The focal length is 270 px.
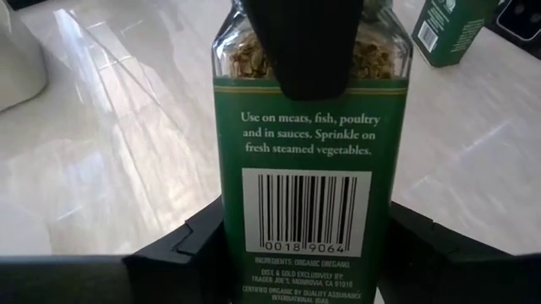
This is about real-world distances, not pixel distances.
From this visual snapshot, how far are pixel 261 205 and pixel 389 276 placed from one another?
0.147 ft

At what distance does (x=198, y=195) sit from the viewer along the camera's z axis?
231mm

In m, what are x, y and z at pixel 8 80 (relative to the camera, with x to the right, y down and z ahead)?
(-0.267, -0.075, 0.274)

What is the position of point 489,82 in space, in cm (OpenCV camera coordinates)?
(21.8, -7.3, 27.3)

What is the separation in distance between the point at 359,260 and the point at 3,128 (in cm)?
37.0

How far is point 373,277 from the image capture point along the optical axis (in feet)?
0.233

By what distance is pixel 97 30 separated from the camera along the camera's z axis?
0.354 meters

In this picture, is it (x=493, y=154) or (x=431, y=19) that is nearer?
(x=493, y=154)

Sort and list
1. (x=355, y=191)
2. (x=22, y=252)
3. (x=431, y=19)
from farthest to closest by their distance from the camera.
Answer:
(x=431, y=19), (x=22, y=252), (x=355, y=191)

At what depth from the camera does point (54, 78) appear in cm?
31.3

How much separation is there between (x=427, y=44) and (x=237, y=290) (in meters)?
0.310

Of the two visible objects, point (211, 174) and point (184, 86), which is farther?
point (184, 86)

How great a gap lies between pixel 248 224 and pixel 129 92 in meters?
0.285

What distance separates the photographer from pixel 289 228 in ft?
0.220

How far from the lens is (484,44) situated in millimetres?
301

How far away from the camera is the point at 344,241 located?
67 millimetres

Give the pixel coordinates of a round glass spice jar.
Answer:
(305,169)

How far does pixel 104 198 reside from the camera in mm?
234
